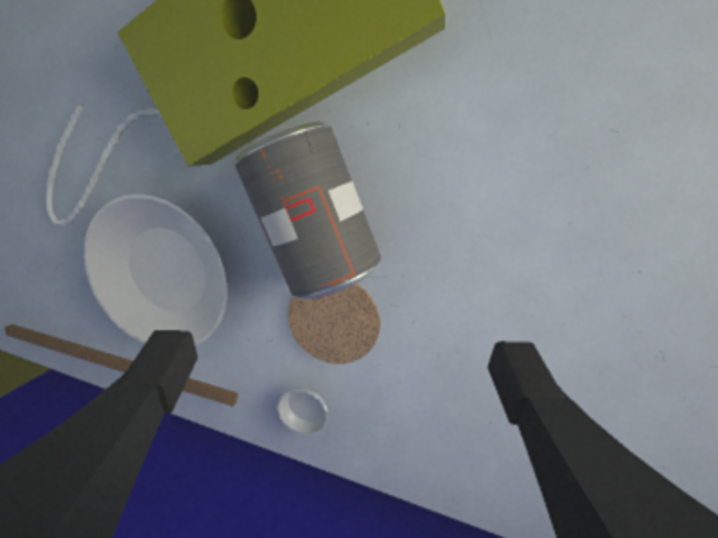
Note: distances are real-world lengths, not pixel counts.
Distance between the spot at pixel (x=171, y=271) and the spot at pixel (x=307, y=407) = 7.4 inches
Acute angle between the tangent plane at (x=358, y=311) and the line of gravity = 90 deg
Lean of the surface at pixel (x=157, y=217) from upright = 59 deg
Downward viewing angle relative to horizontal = 69 deg
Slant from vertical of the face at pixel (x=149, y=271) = 90 deg
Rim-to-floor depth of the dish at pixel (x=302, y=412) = 0.4 inches
